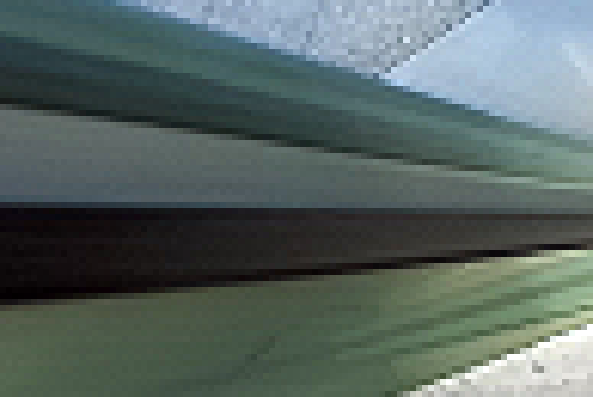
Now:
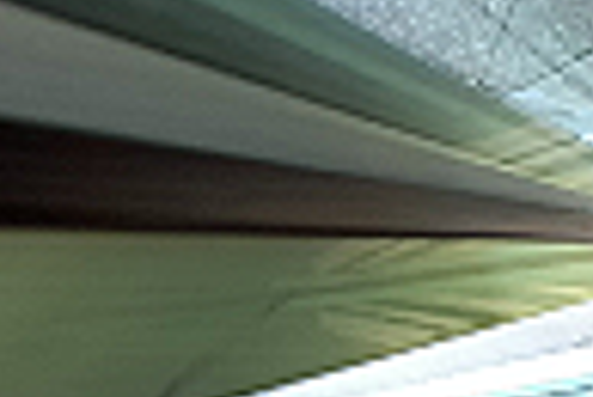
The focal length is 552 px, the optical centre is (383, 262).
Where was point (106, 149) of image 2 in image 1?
moved
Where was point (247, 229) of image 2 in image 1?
moved
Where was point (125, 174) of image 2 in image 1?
moved
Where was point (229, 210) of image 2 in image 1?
moved
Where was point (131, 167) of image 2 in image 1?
moved
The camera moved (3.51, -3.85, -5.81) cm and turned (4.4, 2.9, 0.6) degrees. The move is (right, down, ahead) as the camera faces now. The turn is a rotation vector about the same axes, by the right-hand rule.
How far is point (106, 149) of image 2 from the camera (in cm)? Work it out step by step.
In image 1: it moved, so can't triangulate
Depth by eye: about 11.5 cm
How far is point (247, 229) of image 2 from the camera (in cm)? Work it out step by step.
In image 1: it moved, so can't triangulate
Depth by eye: about 14.7 cm
